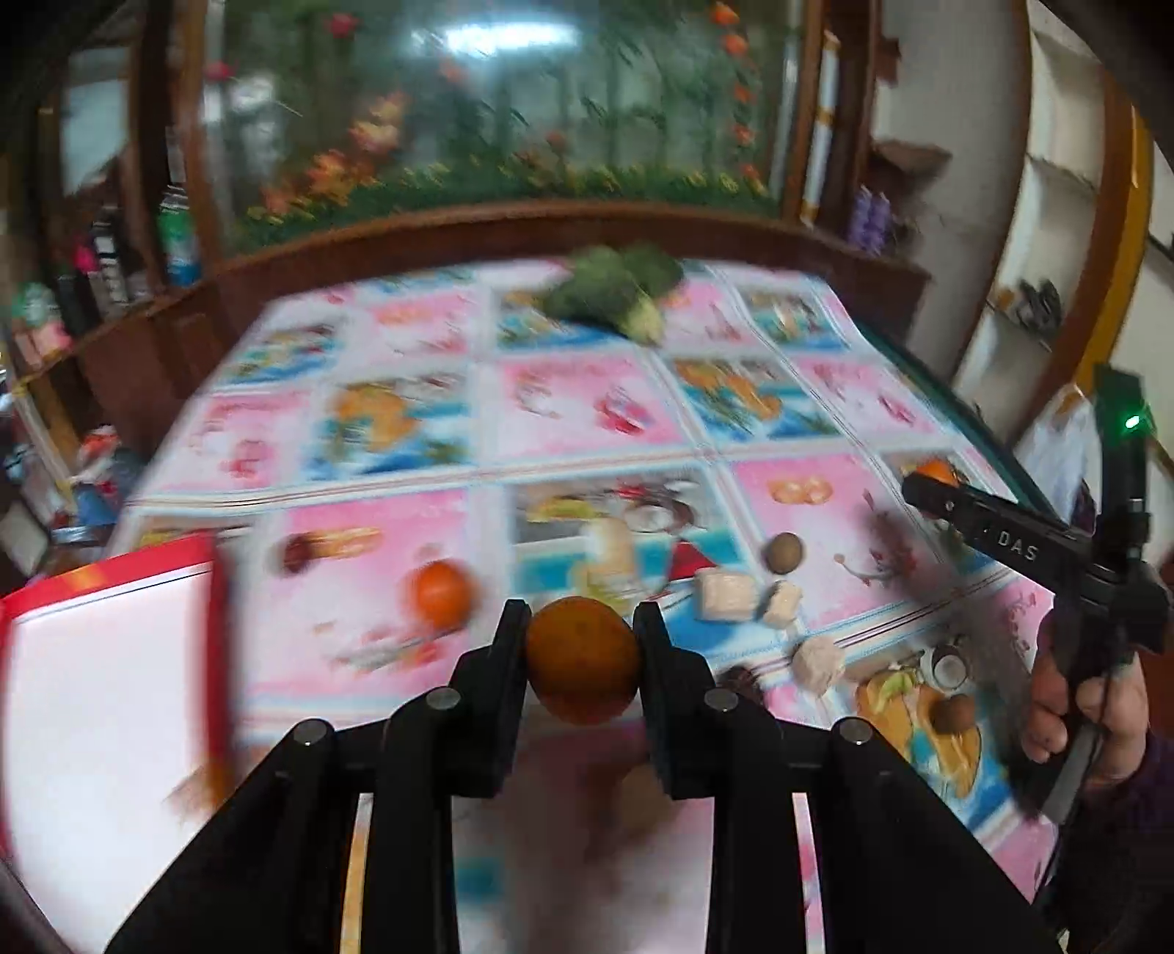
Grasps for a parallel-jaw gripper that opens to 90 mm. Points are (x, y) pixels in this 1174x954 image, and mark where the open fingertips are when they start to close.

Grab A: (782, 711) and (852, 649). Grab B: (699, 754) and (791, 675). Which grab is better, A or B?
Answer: A

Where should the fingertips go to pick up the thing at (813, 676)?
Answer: [[784, 643], [839, 696]]

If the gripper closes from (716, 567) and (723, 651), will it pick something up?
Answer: Yes

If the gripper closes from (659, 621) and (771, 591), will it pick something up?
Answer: No

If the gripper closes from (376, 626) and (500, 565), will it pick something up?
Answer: Yes

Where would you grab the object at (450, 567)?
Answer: [[378, 628], [518, 591]]

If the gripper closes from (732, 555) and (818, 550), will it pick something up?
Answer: Yes

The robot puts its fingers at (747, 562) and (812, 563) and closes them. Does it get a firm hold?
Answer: Yes

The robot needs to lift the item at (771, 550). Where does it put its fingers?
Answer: [[748, 541], [812, 580]]

